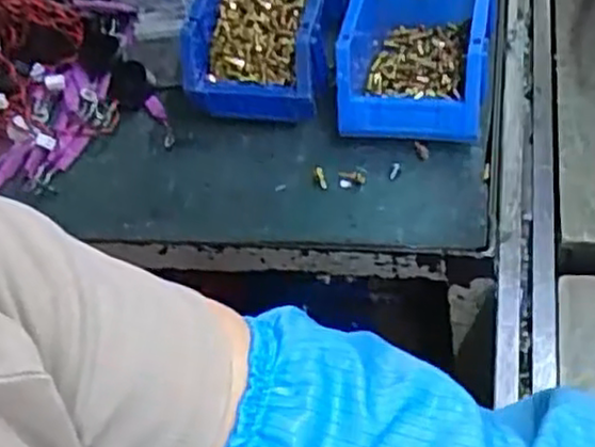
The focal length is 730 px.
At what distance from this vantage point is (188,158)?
2.010 feet

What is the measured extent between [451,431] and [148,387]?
13.4 centimetres

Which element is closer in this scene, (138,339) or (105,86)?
(138,339)

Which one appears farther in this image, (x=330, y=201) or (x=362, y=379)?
(x=330, y=201)

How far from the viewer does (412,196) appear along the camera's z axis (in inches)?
21.55

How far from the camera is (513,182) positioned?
55.4 centimetres

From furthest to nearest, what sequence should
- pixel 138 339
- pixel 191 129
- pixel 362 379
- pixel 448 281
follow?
1. pixel 191 129
2. pixel 448 281
3. pixel 362 379
4. pixel 138 339

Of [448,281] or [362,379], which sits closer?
[362,379]

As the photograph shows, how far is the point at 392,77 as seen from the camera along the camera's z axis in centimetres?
60.0

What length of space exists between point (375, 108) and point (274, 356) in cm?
28.9

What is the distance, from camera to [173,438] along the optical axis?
273mm

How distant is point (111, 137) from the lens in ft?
2.066

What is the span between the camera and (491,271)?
505mm

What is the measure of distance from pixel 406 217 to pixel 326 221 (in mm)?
59

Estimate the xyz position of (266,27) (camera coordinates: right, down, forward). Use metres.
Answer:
(-0.021, -0.154, 0.603)

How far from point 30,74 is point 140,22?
0.101 metres

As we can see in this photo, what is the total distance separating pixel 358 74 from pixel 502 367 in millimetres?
272

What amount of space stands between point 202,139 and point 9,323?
40.3cm

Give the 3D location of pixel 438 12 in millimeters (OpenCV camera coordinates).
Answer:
(124, -184, 636)

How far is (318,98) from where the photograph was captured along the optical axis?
59.9cm

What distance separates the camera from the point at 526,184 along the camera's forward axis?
55.4cm

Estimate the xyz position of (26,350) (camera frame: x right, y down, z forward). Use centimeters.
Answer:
(-7.6, 3.7, 23.1)

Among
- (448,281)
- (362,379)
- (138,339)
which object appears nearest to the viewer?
(138,339)
